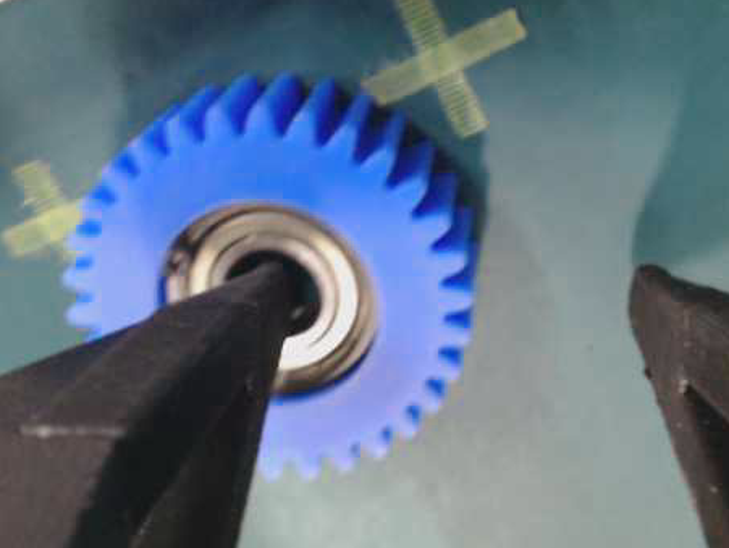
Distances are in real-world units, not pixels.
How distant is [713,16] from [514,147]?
3.6 centimetres

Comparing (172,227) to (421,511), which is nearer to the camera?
(172,227)

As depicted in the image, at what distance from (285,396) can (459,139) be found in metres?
0.052

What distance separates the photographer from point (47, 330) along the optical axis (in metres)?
0.195

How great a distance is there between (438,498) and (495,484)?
1.1cm

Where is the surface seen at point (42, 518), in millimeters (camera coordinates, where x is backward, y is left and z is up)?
(-82, 25, -19)

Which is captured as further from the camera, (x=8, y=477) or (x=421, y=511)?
(x=421, y=511)

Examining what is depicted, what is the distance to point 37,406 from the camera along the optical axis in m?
0.098

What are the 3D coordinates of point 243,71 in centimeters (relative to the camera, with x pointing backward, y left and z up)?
(-16.9, 1.9, 3.2)

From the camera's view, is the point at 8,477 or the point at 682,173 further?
the point at 682,173

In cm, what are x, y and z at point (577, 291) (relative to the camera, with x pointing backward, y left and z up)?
(-17.8, -3.6, -0.3)

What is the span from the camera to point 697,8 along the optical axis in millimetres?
156

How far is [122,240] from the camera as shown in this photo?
6.64 inches

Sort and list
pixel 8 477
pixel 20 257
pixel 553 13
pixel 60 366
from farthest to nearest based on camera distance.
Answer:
pixel 20 257, pixel 553 13, pixel 60 366, pixel 8 477

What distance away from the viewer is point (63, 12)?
16.8cm

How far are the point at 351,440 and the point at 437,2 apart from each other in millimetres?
73

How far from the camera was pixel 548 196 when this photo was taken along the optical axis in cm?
17.1

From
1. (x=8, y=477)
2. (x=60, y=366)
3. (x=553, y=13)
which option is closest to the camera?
(x=8, y=477)

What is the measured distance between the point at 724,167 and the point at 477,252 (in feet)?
0.139

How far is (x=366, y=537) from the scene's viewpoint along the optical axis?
20.6cm

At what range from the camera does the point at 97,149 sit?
0.178m

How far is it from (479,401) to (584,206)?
41 mm

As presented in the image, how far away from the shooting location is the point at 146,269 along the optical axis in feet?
0.559
